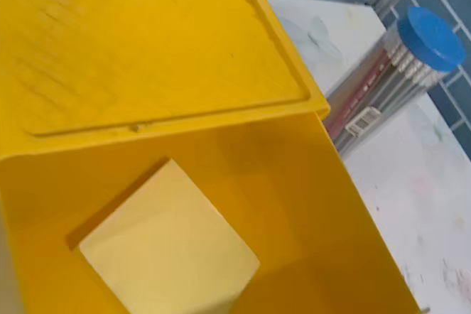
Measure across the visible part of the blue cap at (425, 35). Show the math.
Actual size ≈ 6.4 cm
Edge pixels: (405, 15), (457, 66)
Size in pixels = √((457 - 405)² + (66 - 15)²) = 73 px
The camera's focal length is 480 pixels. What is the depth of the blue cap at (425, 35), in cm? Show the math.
Distance = focal length × actual size / size in pixels = 480 × 6.4 / 73 = 42.1 cm
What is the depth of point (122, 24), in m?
0.24
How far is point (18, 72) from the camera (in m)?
0.20
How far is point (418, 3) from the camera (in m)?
0.87
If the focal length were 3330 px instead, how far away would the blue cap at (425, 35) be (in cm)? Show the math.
Distance = focal length × actual size / size in pixels = 3330 × 6.4 / 73 = 291.9 cm
